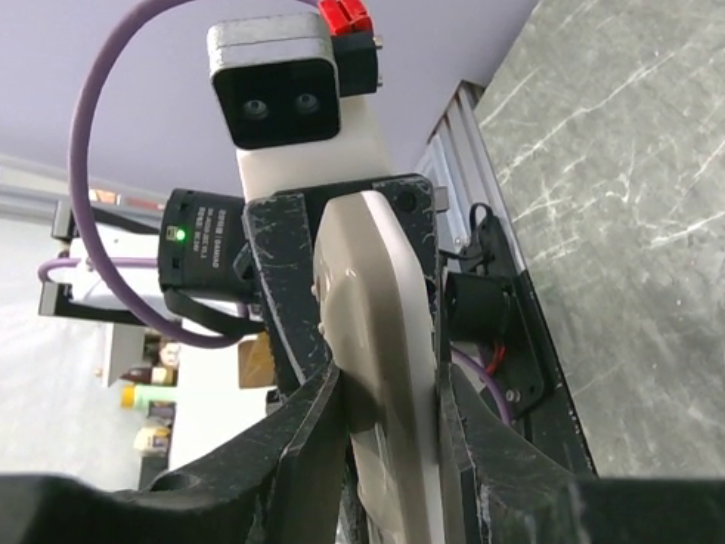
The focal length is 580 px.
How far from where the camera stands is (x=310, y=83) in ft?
0.68

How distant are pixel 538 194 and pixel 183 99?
404 mm

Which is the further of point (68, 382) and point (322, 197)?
point (68, 382)

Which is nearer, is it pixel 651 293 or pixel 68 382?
pixel 651 293

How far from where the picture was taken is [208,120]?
694 millimetres

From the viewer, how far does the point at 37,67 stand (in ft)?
2.05

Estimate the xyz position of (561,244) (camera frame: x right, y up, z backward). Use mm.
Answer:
(166, 23, -473)

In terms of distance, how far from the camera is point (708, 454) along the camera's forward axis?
0.31m

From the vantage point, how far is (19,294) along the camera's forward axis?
2677mm

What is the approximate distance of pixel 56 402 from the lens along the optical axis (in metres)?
2.52

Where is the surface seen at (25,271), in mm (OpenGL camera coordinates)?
(-1509, 0, -2737)

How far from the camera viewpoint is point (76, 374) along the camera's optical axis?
2.60 m

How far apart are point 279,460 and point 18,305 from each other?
2.97 m

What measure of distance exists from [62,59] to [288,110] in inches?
20.26

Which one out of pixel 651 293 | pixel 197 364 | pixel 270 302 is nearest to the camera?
pixel 270 302

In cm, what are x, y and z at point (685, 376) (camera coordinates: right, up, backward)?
(19.9, -6.4, -33.7)

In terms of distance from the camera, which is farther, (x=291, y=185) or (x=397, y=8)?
(x=397, y=8)

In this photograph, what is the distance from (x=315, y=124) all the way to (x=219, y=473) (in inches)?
6.56

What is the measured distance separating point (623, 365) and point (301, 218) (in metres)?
0.28

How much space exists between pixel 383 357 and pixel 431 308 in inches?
3.46

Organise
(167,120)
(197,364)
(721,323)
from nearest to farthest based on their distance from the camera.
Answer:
(721,323) → (167,120) → (197,364)

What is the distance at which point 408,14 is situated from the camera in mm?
610

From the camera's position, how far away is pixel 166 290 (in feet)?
0.99
